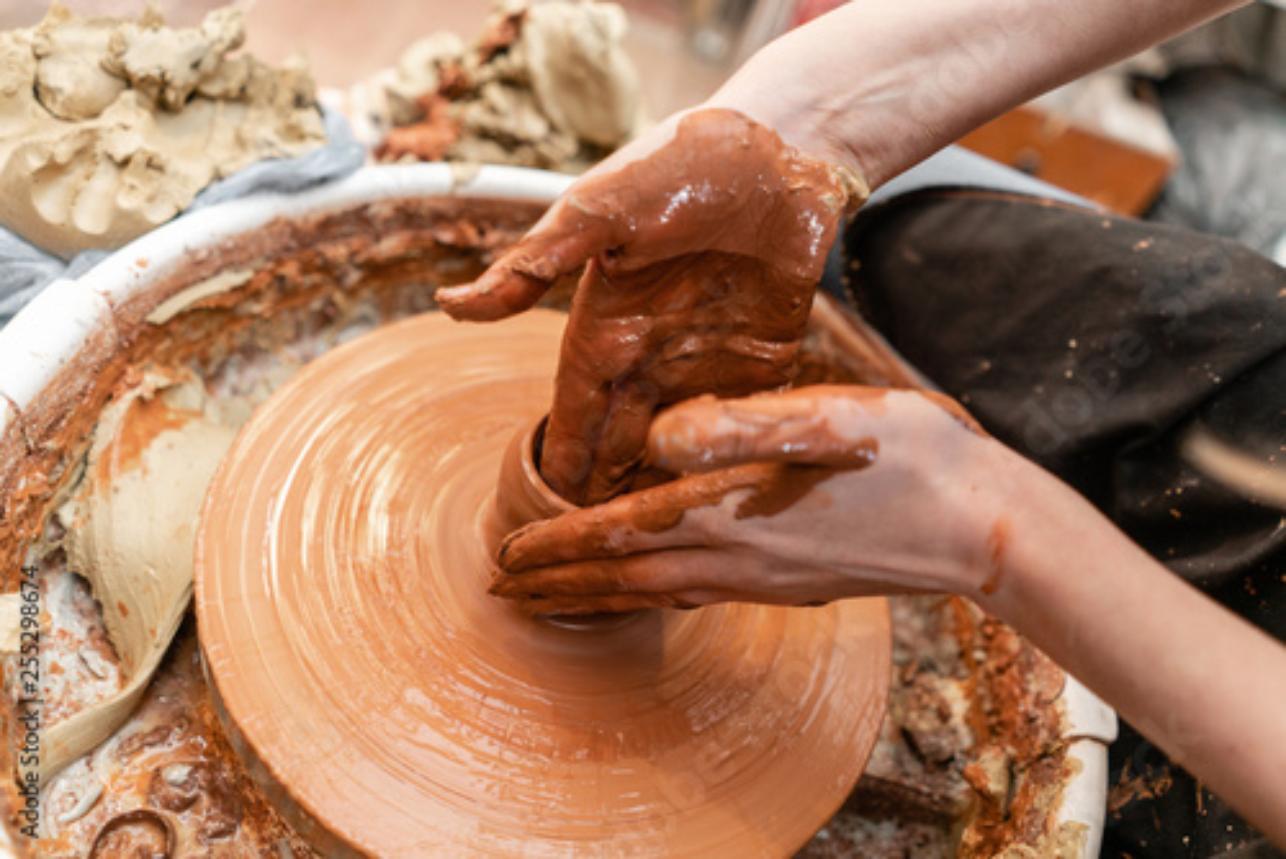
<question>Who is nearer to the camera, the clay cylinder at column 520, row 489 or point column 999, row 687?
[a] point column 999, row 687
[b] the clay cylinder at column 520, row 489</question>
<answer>[b]</answer>
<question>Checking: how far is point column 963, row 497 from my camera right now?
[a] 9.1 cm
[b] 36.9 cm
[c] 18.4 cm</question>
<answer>[b]</answer>
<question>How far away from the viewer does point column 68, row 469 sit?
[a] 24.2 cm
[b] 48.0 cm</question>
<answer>[b]</answer>
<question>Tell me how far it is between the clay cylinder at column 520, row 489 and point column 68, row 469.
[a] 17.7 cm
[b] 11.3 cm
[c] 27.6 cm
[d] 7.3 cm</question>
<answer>[a]</answer>
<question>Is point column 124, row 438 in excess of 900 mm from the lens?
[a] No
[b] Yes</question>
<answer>[a]</answer>
